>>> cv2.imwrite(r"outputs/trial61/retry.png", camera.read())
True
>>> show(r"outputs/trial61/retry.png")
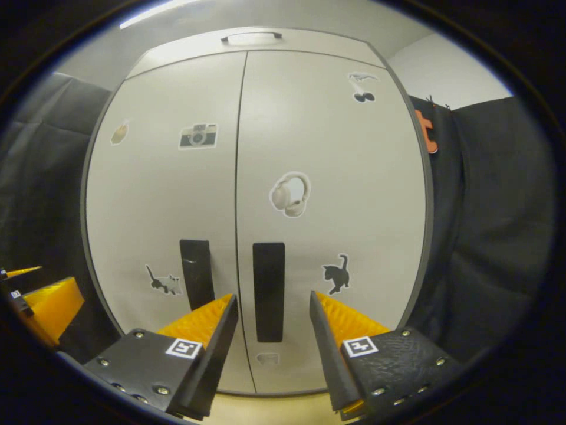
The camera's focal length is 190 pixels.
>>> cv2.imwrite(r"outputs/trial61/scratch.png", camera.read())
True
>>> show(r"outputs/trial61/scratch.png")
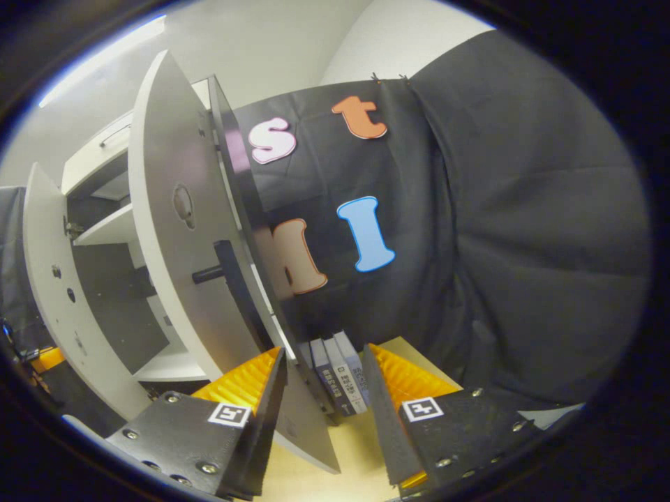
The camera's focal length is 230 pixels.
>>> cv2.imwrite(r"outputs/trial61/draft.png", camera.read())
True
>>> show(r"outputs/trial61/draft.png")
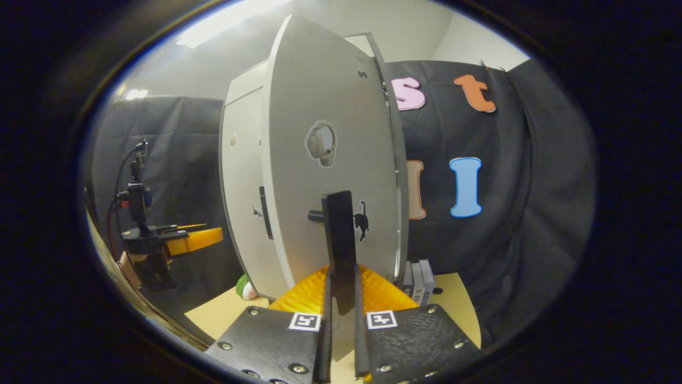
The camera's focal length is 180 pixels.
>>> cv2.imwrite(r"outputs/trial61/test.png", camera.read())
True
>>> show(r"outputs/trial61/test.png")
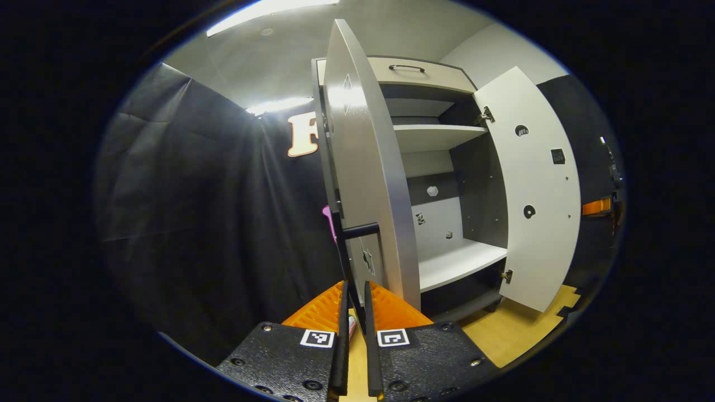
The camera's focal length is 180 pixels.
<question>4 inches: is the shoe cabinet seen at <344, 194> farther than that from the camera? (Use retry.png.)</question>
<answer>yes</answer>
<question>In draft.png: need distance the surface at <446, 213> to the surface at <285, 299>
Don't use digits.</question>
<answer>thirty inches</answer>
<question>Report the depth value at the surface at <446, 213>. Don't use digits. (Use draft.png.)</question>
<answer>twenty-six inches</answer>
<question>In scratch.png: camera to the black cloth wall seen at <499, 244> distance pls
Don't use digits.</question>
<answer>twenty-four inches</answer>
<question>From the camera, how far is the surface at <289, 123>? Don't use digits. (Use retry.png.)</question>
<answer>seven inches</answer>
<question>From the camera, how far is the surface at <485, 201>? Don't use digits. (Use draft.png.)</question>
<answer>twenty-two inches</answer>
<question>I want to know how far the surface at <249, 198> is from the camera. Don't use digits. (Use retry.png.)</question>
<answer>seven inches</answer>
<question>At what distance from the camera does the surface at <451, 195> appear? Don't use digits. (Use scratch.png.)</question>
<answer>thirty-one inches</answer>
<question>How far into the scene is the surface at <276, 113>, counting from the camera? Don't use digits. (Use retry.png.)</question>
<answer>seven inches</answer>
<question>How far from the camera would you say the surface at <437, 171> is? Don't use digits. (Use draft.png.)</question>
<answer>twenty-six inches</answer>
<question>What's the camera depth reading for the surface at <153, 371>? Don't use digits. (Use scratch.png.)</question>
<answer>fifteen inches</answer>
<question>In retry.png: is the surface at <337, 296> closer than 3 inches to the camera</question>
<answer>no</answer>
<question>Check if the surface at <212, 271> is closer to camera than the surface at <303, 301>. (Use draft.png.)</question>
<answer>no</answer>
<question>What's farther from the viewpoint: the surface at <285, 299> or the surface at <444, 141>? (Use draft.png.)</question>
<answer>the surface at <444, 141></answer>
